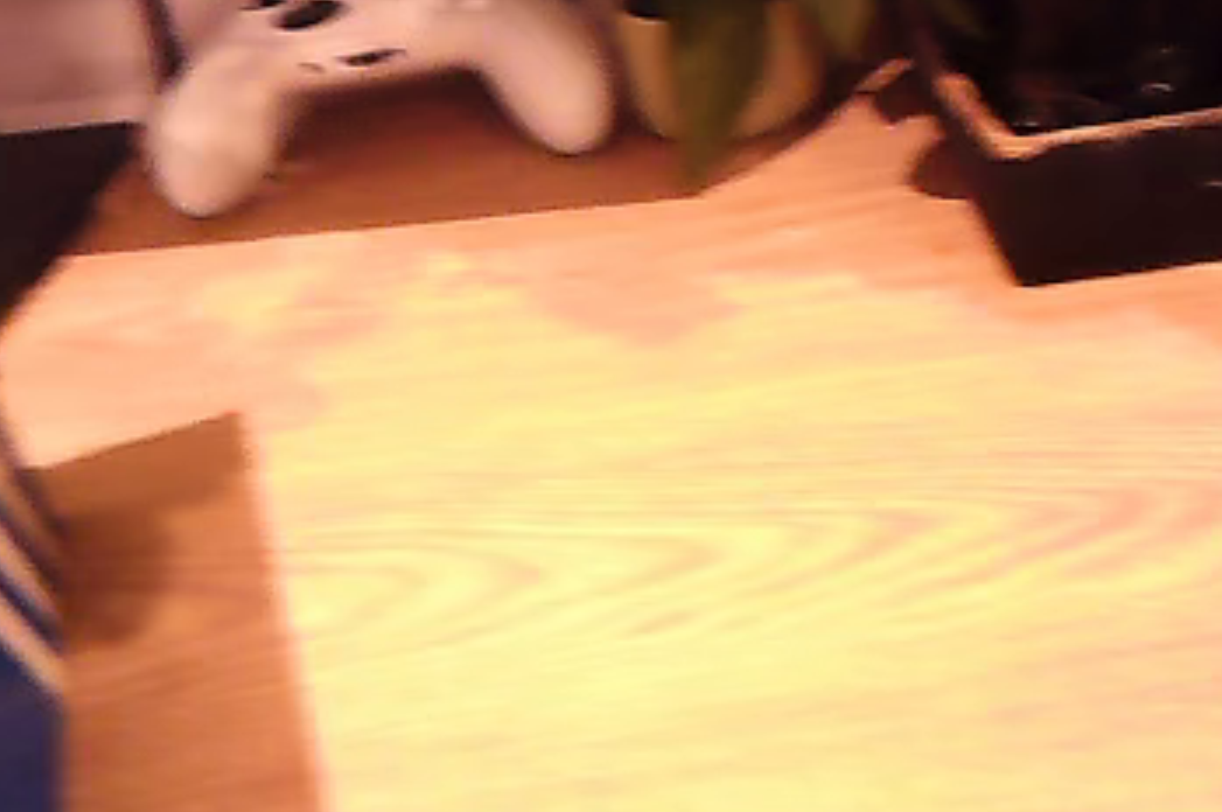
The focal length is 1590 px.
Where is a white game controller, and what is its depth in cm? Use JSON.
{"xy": [449, 15], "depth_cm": 53.8}
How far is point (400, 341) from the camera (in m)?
0.461
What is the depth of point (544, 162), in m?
0.538
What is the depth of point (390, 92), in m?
0.609
